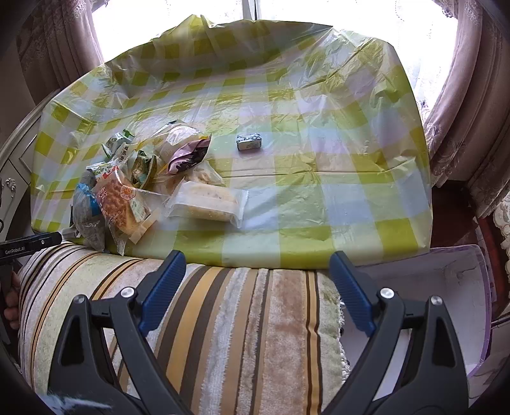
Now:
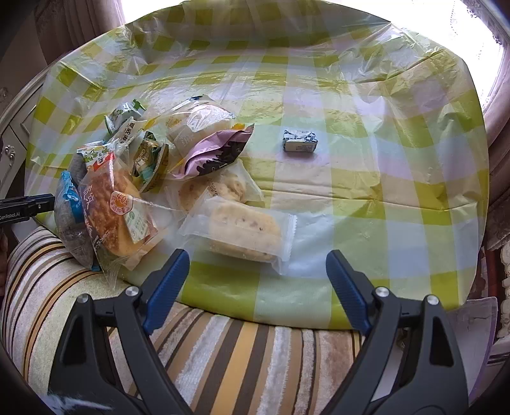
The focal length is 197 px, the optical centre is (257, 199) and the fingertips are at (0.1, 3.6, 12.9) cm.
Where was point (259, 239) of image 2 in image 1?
[219, 203]
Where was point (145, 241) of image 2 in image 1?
[144, 220]
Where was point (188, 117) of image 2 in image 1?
[167, 136]
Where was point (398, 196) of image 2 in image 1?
[334, 166]
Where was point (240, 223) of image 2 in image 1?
[206, 195]
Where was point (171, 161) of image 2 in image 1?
[158, 167]
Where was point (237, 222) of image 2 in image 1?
[204, 195]
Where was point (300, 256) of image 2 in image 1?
[252, 215]
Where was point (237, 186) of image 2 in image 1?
[204, 176]
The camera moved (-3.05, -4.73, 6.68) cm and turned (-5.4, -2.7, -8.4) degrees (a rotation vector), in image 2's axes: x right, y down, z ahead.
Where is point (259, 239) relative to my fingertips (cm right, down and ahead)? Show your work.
Match in image 1: (219, 203)
Lens distortion: small
Without the rotation = (219, 203) rotated by (5.4, 2.7, 8.4) degrees = (230, 180)
Parallax in y = 180 − 239 = -59 px
Pixels from centre = 180 − 199 = -19 px
Depth = (focal length × move down − pixels from centre × move ahead) / parallax = (197 × (-4.73) − (-19) × 6.68) / (-59) = (-931.81 − (-126.92)) / (-59) = -804.89 / (-59) = 13.6 cm
Right of the camera = (x − centre x) × depth / focal length = (259 − 257) × 13.6 / 197 = 0.1 cm
Down from the camera = (y − centre y) × depth / focal length = (239 − 199) × 13.6 / 197 = 2.8 cm
Offset = (right, down, depth) − fingertips = (0.1, 2.8, 13.6) − (0.1, 3.6, 12.9) = (0.0, -0.8, 0.7) cm
Between the fingers? maybe
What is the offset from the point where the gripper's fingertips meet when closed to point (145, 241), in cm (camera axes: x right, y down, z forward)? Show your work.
Match in image 1: (144, 220)
Lens distortion: too large to triangulate
Estimated depth ≈ 13.5 cm
Right of the camera ≈ -8.9 cm
Down from the camera ≈ 3.4 cm
Offset = (right, down, depth) − fingertips = (-8.9, 3.4, 13.5) − (0.1, 3.6, 12.9) = (-9.0, -0.2, 0.6) cm
Between the fingers? no
